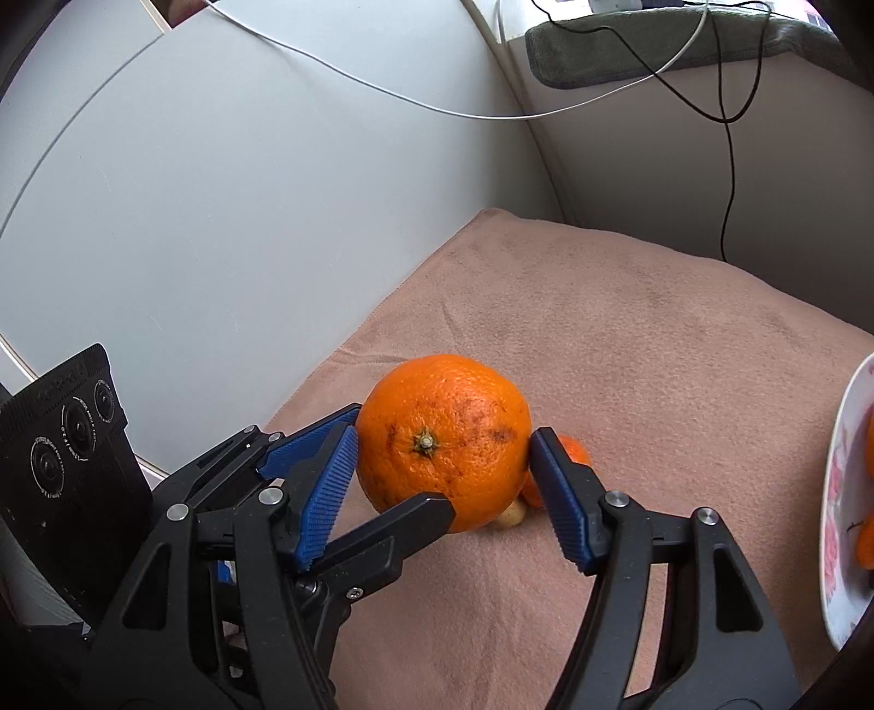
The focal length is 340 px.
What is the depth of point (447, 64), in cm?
28.5
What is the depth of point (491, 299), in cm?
29.0
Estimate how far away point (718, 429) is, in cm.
13.5
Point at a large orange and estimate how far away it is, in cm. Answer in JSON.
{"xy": [444, 425], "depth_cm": 10.8}
